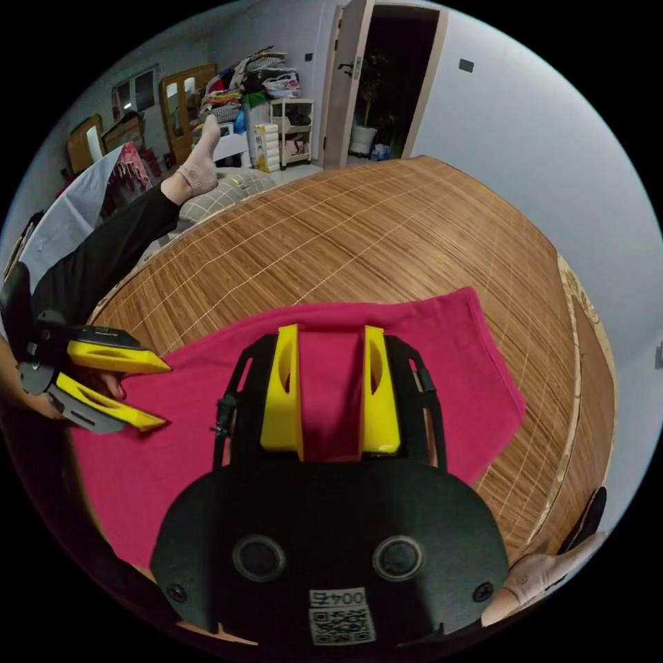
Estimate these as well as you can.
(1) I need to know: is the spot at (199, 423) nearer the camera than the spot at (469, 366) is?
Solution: Yes
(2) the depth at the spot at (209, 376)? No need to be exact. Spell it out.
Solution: Nineteen centimetres
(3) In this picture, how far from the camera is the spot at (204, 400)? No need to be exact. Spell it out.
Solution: Eighteen centimetres
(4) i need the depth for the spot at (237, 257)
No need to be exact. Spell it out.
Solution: Twenty-seven centimetres
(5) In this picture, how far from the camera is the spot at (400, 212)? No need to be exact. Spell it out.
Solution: Thirty-eight centimetres
